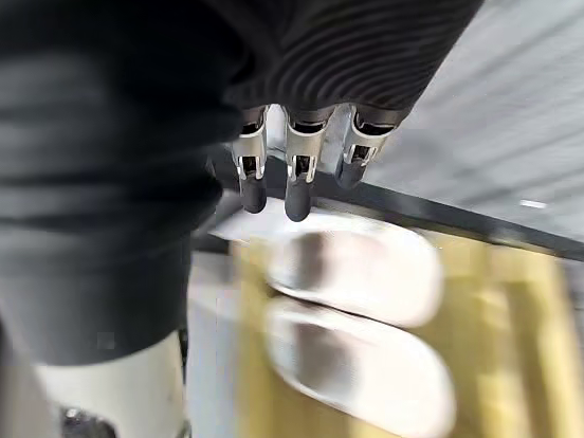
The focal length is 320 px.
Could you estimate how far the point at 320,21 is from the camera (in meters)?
0.059

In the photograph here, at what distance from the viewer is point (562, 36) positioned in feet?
1.975

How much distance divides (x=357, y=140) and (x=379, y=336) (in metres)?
0.211

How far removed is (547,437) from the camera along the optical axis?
1.504ft

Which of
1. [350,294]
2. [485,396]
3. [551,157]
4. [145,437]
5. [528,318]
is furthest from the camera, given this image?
[551,157]

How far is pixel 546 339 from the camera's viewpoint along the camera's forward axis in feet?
1.575

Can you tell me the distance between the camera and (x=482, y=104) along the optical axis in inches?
28.23

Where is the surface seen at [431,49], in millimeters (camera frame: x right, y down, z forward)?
(32, -39, 77)

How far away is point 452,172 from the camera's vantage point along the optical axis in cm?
75.9

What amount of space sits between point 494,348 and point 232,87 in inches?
17.68

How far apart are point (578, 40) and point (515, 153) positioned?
0.684ft

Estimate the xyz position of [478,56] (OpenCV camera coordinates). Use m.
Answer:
(0.413, -0.360, 0.737)

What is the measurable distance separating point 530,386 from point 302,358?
37.5cm

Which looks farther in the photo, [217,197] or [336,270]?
[336,270]

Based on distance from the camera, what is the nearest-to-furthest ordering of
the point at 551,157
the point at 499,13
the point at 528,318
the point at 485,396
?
1. the point at 485,396
2. the point at 528,318
3. the point at 551,157
4. the point at 499,13

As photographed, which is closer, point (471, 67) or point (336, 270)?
point (336, 270)

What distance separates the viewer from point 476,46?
0.742m

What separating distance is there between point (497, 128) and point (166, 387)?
0.797 metres

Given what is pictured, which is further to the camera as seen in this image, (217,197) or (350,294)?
(350,294)

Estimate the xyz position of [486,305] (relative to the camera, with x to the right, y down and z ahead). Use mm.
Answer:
(237, 106, 401)

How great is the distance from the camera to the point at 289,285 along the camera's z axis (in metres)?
0.380

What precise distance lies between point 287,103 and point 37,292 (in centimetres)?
6.7

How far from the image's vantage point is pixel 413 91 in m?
0.093
